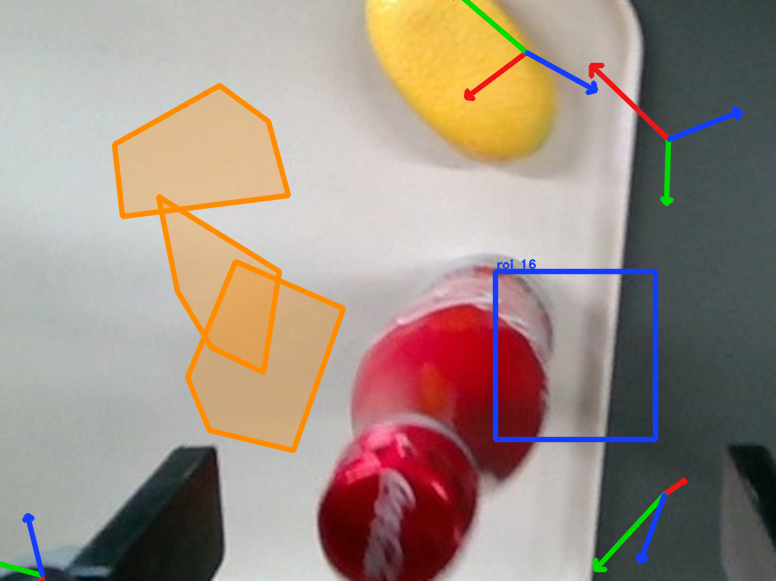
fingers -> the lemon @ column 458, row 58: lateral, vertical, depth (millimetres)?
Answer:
11 millimeters to the left; 73 millimeters up; 153 millimeters forward
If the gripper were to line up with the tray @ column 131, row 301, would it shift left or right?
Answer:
left
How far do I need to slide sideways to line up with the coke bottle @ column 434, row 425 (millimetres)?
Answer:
7 millimeters to the left
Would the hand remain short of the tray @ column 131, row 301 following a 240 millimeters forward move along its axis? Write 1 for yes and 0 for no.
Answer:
0
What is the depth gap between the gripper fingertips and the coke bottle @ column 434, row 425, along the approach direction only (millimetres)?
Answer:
18 millimeters
